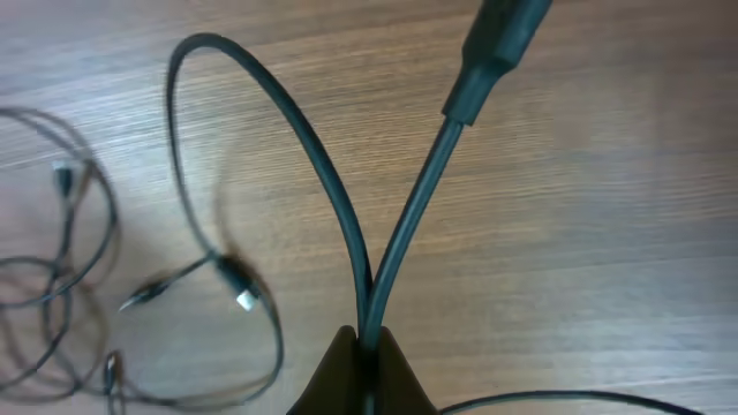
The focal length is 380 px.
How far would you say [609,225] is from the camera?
255 millimetres

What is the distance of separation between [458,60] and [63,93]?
0.883ft

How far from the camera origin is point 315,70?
0.804ft

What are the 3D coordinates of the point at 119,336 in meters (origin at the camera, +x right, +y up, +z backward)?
(-0.192, -0.101, -0.289)

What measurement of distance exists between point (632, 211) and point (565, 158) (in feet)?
0.197

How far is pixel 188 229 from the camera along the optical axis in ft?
0.886

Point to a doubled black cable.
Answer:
[403,231]

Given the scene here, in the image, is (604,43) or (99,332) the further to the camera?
(99,332)

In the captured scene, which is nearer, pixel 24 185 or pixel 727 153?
pixel 727 153

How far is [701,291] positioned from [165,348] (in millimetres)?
396

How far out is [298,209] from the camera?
0.863 feet

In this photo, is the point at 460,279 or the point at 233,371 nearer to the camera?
the point at 460,279

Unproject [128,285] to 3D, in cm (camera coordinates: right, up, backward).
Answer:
(-17.9, -5.9, -28.1)

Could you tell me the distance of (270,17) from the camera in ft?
0.788

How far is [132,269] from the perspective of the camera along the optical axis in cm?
27.8

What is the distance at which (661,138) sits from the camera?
0.795 ft

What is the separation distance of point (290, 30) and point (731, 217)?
1.047 feet

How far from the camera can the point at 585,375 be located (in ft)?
0.906

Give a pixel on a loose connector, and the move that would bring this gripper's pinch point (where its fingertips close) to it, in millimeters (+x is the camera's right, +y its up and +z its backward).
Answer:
(241,287), offset (-89, -24, -175)
